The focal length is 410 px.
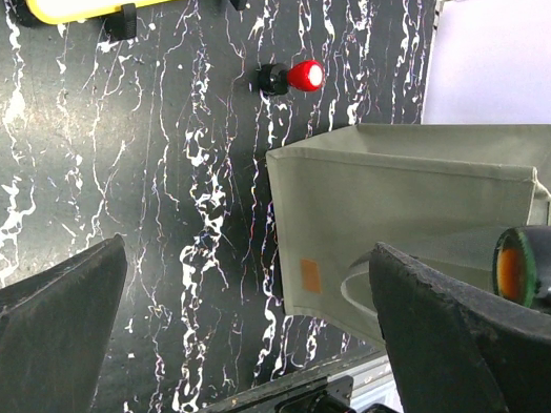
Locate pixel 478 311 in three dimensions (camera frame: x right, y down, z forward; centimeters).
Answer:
(3.9, 2.0, 8.2)

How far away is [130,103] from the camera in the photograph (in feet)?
1.30

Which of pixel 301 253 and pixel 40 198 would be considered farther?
pixel 301 253

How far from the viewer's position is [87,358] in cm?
11.5

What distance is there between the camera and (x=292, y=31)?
0.54 meters

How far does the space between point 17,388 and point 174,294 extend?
0.40m

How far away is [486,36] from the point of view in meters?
0.82

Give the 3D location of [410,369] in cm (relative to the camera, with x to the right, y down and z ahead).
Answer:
(3.5, 4.2, 11.0)

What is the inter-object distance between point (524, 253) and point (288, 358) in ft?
1.48

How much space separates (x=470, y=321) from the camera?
80 mm

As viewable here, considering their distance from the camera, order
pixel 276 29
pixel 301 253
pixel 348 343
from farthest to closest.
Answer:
pixel 348 343 > pixel 301 253 > pixel 276 29

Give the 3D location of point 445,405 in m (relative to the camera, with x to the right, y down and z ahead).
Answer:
(0.036, 0.043, 0.091)

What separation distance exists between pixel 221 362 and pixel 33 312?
483 millimetres

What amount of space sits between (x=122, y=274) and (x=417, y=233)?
1.152 ft

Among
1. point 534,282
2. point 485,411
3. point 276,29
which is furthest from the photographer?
point 276,29

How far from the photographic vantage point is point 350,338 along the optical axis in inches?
29.78

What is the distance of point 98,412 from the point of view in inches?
16.54

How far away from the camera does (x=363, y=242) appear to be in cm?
49.0

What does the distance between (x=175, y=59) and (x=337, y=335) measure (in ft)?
1.73

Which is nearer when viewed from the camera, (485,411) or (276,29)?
(485,411)

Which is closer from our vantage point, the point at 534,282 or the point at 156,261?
the point at 534,282

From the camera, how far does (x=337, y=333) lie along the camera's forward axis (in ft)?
2.36

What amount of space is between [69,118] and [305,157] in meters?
0.27
